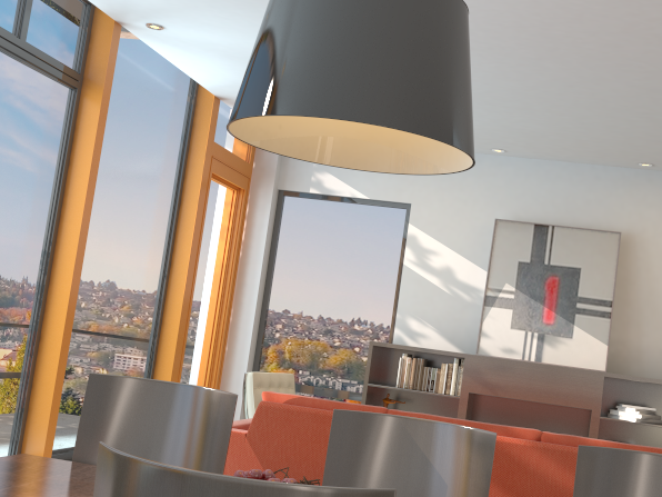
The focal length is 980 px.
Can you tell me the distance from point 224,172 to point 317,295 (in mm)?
1605

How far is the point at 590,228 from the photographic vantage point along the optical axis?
9.39 m

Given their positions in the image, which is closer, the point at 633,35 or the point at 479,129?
the point at 633,35

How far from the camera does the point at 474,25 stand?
594cm

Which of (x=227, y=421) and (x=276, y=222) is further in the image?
(x=276, y=222)

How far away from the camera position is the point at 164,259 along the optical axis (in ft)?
28.8

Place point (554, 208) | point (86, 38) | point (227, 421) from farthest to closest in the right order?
1. point (554, 208)
2. point (86, 38)
3. point (227, 421)

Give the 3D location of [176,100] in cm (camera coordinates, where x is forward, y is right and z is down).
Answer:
(863, -133, -127)

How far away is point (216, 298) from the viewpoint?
9.82 m

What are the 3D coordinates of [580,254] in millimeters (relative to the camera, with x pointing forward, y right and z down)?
(9216, 2369, 52)

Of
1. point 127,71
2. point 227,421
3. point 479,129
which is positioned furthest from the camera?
point 479,129

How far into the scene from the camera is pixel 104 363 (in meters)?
7.92

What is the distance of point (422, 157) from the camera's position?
2452 mm

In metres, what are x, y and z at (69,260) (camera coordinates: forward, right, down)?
(6.91, -1.79, 0.08)

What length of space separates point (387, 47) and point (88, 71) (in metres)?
5.41

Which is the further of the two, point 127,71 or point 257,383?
point 127,71

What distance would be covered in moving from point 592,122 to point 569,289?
1907mm

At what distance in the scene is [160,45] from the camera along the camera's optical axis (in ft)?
24.6

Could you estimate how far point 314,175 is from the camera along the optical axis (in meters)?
10.1

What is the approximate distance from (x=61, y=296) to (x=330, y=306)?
3.62 metres

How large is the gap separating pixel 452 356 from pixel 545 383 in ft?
3.52

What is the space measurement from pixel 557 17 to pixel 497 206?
4.16 m

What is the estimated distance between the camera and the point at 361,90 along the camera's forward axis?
198 cm
